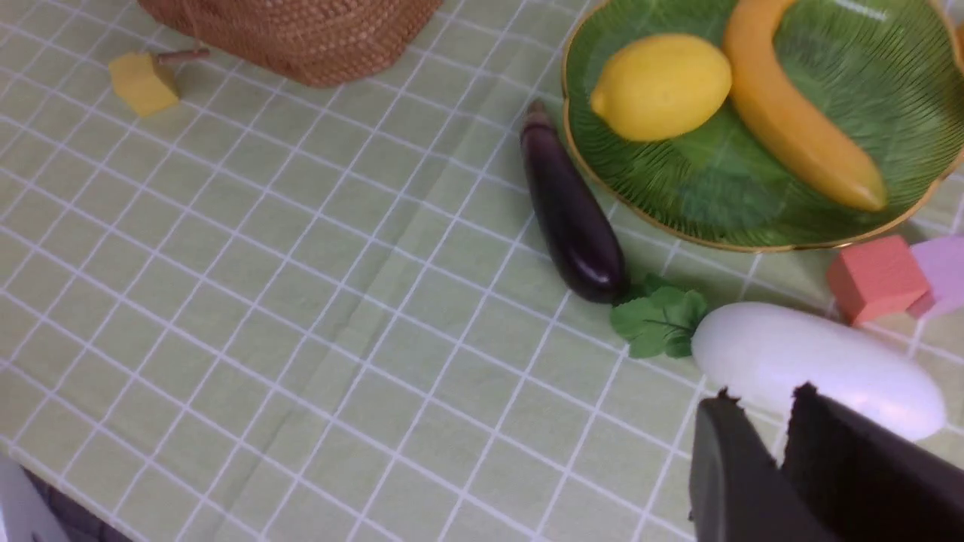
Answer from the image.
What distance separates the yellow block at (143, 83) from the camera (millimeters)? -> 533 millimetres
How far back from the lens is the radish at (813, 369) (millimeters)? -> 352 millimetres
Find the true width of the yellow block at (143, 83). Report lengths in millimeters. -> 46 millimetres
